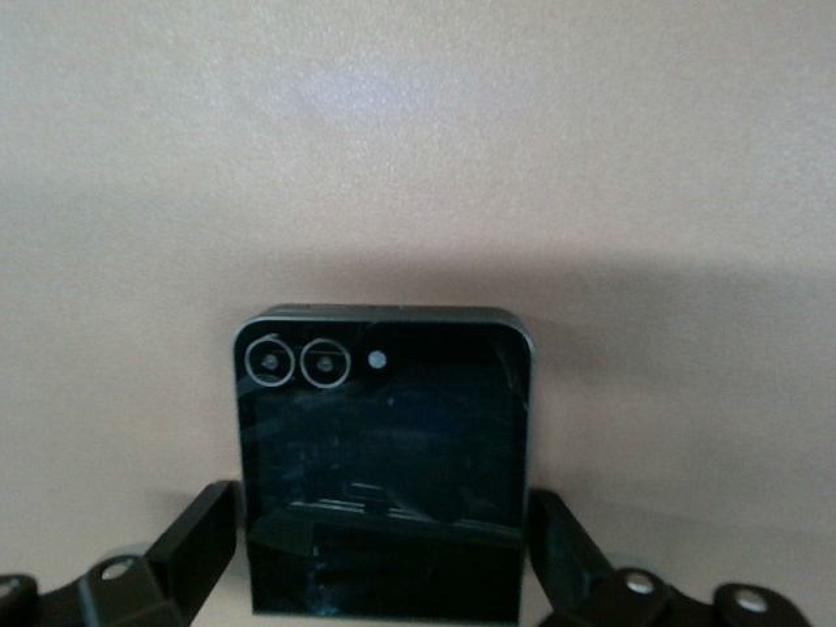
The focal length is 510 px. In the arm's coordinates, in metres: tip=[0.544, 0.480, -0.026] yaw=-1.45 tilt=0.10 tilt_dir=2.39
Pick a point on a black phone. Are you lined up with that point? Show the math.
Black phone: at (387, 457)
Spot straight below the gripper: (387, 499)
Gap right in the picture ≈ 0.006 m
Gap up in the picture ≈ 0.033 m
Picture right, in the arm's axes = (cos(yaw), sin(yaw)) = (cos(-1.45), sin(-1.45)) = (0.121, -0.993)
Picture up, in the arm's axes = (-sin(yaw), cos(yaw)) = (0.993, 0.121)
Move = gap right × picture right + gap up × picture up = 0.006 × (0.121, -0.993) + 0.033 × (0.993, 0.121) = (0.033, -0.002) m
Target = tip + move = (0.544, 0.480) + (0.033, -0.002) = (0.577, 0.478) m
Length of the move = √(0.033² + (-0.002)²) = 0.033 m
Lined up (within 0.02 m)? 0.033 ≥ 0.02, so no
